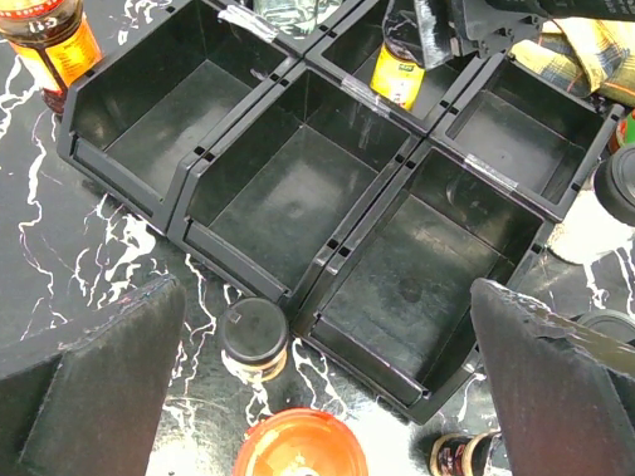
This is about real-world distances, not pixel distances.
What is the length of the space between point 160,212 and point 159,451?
17.5 centimetres

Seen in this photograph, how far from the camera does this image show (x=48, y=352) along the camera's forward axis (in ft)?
0.286

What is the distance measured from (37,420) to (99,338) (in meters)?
0.021

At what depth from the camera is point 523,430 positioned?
0.362ft

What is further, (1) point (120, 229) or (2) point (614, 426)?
(1) point (120, 229)

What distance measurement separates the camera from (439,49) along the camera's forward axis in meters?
0.281

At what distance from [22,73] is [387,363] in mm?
432

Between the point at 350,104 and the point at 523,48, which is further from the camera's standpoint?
the point at 523,48

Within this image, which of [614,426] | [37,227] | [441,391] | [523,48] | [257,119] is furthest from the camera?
[523,48]

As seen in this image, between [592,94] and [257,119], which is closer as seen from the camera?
[257,119]

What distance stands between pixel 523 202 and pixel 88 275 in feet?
1.142

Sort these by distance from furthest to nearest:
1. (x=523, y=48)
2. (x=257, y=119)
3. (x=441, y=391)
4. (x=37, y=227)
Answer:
(x=523, y=48) > (x=37, y=227) > (x=257, y=119) > (x=441, y=391)

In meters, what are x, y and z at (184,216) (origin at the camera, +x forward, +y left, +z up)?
(0.372, 0.100, 0.016)

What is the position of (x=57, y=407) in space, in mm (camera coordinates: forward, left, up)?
(82, 43, -28)

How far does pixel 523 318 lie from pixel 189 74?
1.452 feet

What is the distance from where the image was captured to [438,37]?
0.277m

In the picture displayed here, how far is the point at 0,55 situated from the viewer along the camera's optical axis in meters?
0.478

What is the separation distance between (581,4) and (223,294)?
31.4 cm

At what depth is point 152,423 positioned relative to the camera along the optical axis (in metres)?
0.126

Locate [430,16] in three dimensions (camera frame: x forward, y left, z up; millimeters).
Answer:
(269, -63, 124)

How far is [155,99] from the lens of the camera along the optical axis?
0.459 meters

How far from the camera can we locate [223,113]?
0.467m

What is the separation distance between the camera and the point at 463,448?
31.3 cm
